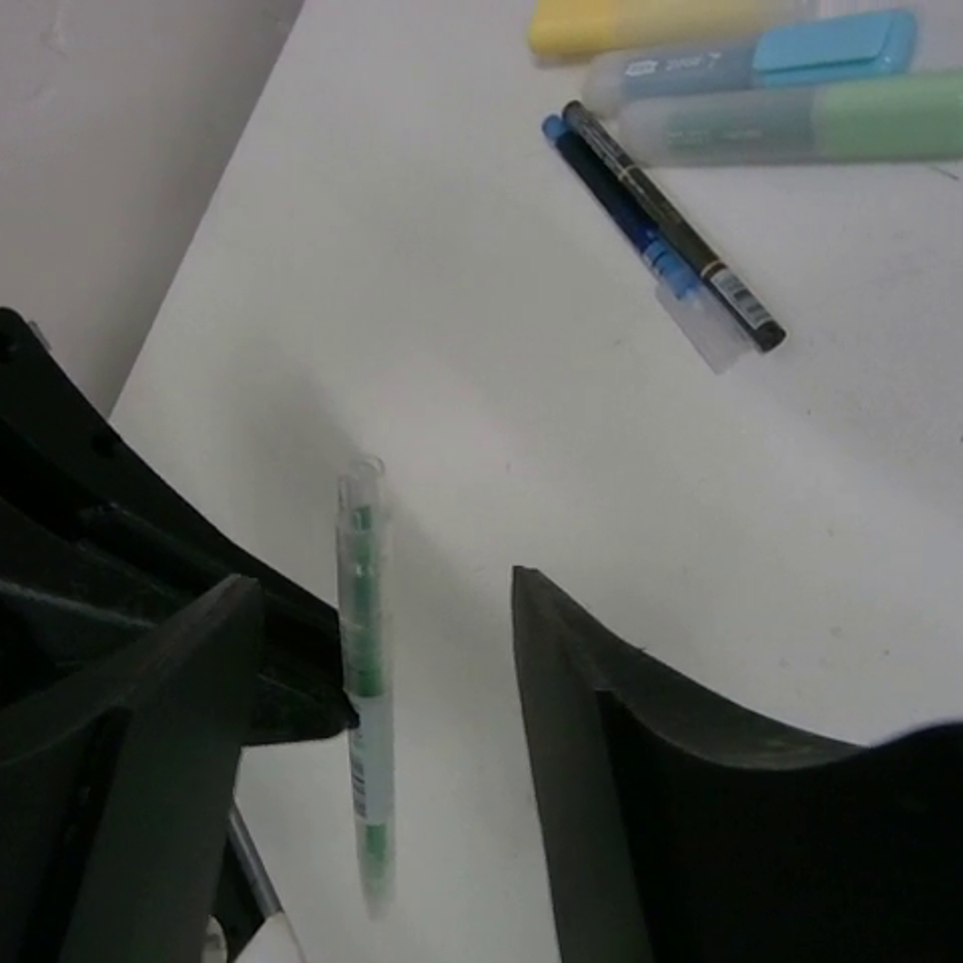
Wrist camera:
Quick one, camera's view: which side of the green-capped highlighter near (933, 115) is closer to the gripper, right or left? left
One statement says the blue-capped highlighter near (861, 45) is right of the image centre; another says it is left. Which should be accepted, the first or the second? the first
